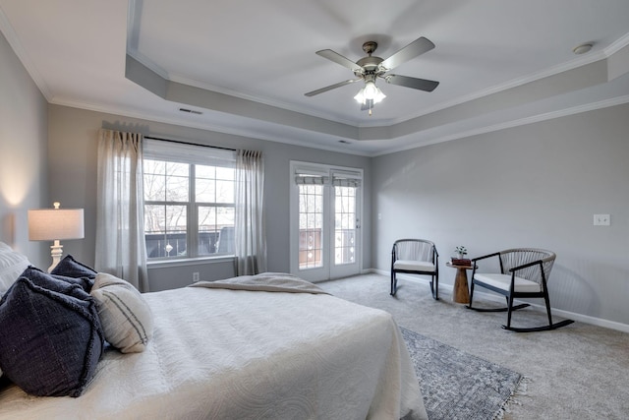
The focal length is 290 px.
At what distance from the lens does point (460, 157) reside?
4.59 metres

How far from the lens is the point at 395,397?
163 centimetres

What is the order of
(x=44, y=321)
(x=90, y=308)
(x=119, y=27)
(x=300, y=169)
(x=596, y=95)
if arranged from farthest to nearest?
(x=300, y=169)
(x=596, y=95)
(x=119, y=27)
(x=90, y=308)
(x=44, y=321)

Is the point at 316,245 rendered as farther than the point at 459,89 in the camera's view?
Yes

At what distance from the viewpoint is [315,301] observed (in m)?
2.06

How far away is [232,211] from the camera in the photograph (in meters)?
4.39

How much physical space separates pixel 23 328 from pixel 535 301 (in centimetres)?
474

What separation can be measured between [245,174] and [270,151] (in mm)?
626

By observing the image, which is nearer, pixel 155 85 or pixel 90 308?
pixel 90 308

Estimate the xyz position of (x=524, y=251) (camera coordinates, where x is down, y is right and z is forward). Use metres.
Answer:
(0.53, 2.68, 3.75)

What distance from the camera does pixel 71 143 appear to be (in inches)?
129

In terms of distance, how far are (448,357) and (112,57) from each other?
3.77 m

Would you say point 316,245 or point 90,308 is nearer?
point 90,308

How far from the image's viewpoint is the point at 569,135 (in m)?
3.52

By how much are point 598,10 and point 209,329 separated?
344 centimetres

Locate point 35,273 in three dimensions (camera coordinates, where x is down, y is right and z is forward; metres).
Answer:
(0.28, -1.21, 1.27)

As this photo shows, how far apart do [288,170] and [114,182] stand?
7.94ft

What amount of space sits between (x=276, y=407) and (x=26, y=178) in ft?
9.47

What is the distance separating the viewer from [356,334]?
1.57m

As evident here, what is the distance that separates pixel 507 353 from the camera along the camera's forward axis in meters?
2.62

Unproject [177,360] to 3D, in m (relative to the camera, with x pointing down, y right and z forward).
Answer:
(0.64, -0.58, 1.25)

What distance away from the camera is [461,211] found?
4.57m

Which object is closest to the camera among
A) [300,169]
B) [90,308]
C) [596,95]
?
[90,308]
